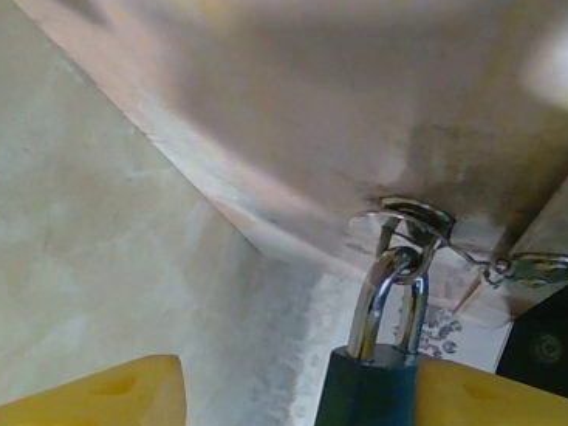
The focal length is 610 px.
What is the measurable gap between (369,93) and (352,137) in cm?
1.4

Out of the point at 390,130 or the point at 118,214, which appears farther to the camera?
the point at 118,214

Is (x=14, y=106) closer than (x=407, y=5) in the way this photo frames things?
No

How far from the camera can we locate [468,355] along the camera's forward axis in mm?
675

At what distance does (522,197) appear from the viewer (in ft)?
0.270

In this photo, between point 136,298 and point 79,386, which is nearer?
point 79,386

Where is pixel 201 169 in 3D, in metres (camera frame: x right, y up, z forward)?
(-0.017, 0.009, 0.131)

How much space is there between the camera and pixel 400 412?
0.330ft

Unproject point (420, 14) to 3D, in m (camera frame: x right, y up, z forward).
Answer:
(0.012, 0.018, 0.053)

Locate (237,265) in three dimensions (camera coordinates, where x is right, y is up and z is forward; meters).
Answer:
(-0.015, -0.017, 0.200)

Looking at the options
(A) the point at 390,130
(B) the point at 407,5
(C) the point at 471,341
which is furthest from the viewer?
(C) the point at 471,341

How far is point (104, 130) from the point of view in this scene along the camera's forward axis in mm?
106

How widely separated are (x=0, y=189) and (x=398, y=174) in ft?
0.188

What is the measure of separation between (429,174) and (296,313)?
0.764 feet

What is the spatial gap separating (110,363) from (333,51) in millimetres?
95

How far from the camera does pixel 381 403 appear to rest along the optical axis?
9.8 cm

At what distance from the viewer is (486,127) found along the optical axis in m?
0.067

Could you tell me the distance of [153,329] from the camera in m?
0.150

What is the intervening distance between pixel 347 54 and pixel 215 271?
125 mm

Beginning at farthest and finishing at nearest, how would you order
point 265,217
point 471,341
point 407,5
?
point 471,341 > point 265,217 > point 407,5

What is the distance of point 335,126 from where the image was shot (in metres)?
0.083

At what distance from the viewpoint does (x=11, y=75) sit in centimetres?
8.2
